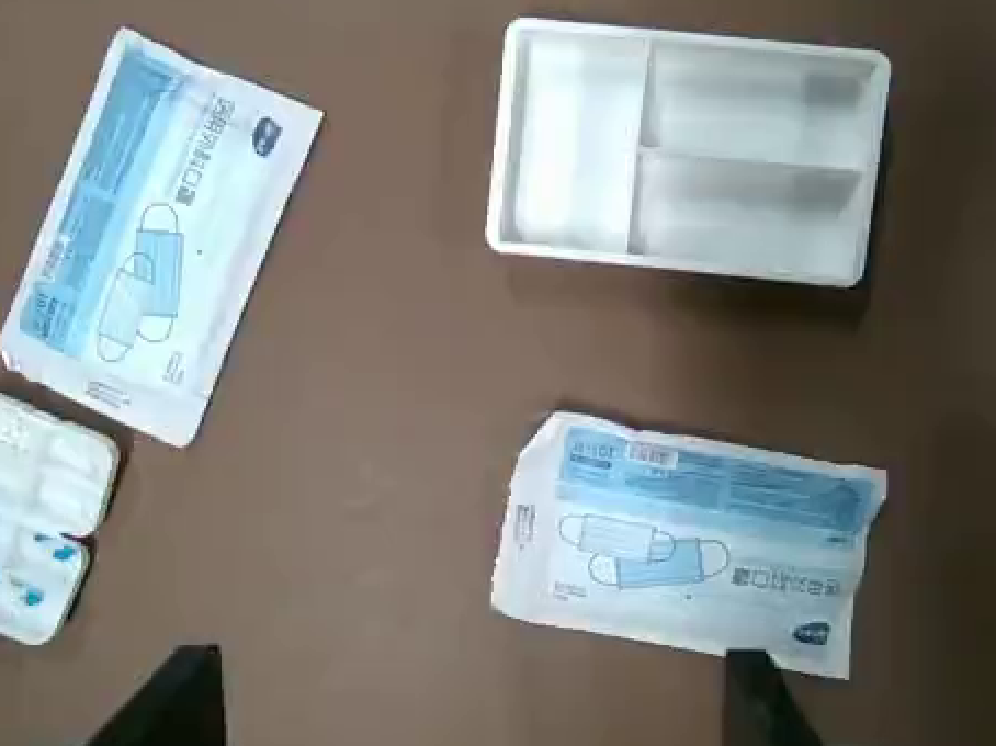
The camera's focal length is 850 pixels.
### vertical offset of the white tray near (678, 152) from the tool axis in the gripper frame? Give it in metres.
Up 0.149 m

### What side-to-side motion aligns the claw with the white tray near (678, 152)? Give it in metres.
Right 0.101 m

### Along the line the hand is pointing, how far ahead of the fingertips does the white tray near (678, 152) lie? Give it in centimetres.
Approximately 41.2 cm

